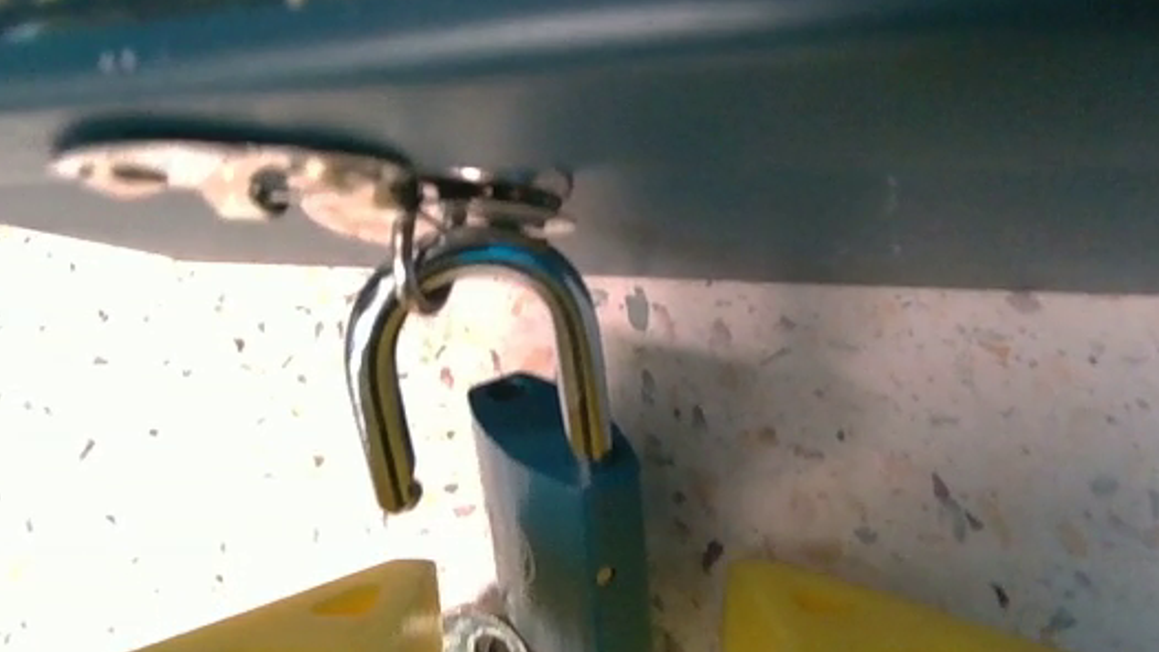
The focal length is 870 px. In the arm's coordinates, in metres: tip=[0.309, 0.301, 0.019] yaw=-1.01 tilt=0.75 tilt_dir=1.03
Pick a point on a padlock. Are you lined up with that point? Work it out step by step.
Padlock: pixel (560, 481)
Spot straight below the gripper: (580, 602)
Offset right in the picture ≈ 0.006 m (as if seen from straight overhead; perspective puts the point's pixel left of the landing spot)
Offset up in the picture ≈ 0.013 m
Picture right, in the arm's axes = (cos(yaw), sin(yaw)) = (cos(-1.01), sin(-1.01)) = (0.532, -0.847)
Picture up, in the arm's axes = (-sin(yaw), cos(yaw)) = (0.847, 0.532)
Move = offset right × picture right + offset up × picture up = 0.006 × (0.532, -0.847) + 0.013 × (0.847, 0.532) = (0.014, 0.002) m
Goal = tip + move = (0.309, 0.301) + (0.014, 0.002) = (0.323, 0.303) m
Length of the move = √(0.014² + 0.002²) = 0.014 m
Lined up (within 0.02 m)? 0.014 < 0.02, so yes
